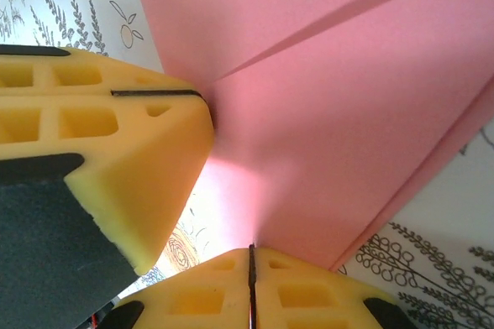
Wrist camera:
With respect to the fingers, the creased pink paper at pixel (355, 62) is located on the right.
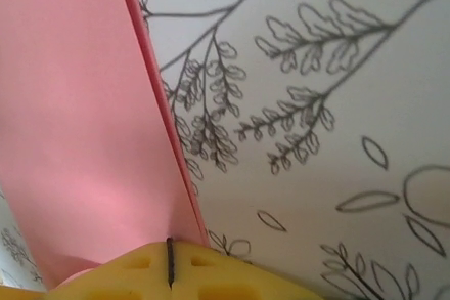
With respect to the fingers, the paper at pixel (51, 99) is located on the left.
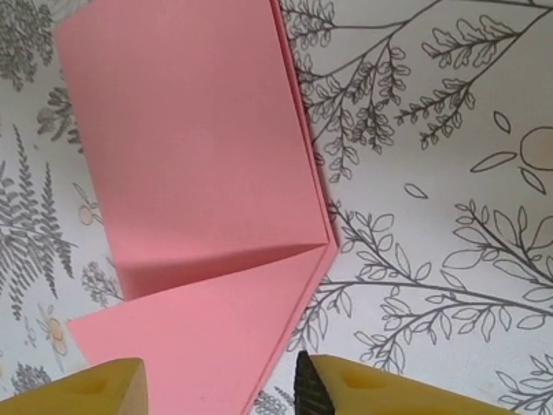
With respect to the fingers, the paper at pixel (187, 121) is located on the left.
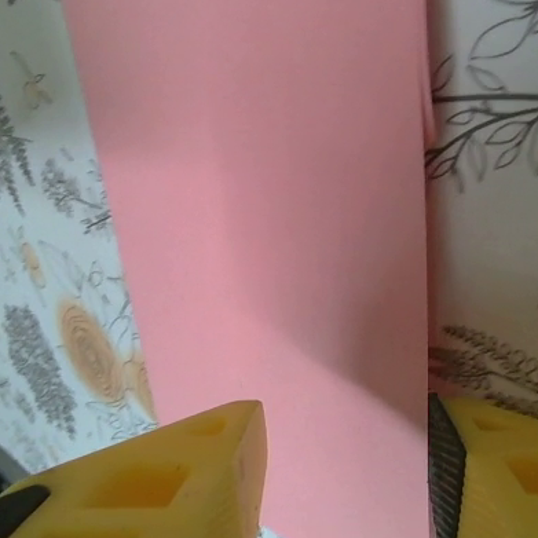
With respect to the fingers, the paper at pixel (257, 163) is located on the left.
